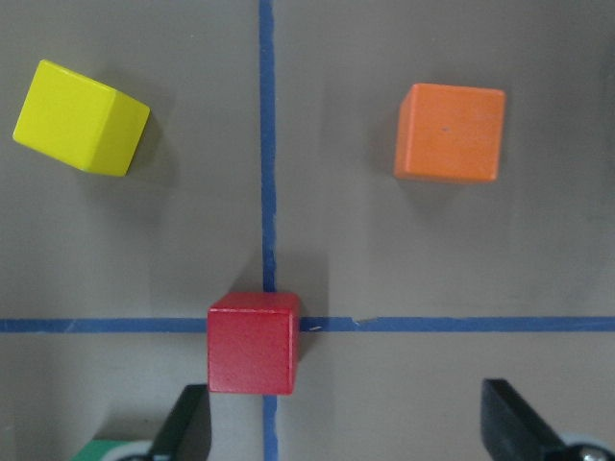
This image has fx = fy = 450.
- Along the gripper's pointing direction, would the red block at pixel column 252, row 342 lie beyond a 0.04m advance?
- yes
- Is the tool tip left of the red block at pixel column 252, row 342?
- no
